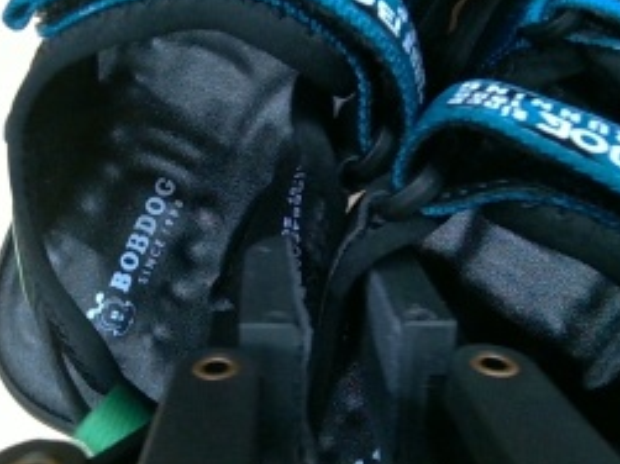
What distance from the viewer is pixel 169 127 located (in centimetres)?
13.5

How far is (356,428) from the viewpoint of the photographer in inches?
4.12

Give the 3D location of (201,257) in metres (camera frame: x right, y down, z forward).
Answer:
(-0.027, 0.006, 0.132)

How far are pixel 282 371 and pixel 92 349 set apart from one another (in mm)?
46

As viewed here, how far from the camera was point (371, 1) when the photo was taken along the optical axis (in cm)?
8.1

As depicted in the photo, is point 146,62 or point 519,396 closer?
point 519,396

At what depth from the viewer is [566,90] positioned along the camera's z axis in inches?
4.05

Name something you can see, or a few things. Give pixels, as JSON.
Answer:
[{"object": "blue straps", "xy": [611, 178]}]

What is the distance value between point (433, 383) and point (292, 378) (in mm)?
19

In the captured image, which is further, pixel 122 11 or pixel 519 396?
pixel 122 11

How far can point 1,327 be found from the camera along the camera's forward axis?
0.411 ft

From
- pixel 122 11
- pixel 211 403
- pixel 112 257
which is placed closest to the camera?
pixel 211 403

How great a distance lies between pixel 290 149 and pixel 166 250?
4.0 cm

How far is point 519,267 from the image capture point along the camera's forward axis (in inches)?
5.17

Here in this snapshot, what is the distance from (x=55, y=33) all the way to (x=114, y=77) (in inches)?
2.40

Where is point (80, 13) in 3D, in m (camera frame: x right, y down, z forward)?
(-0.039, -0.037, 0.090)

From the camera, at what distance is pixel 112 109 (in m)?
0.134

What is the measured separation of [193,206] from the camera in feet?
0.437
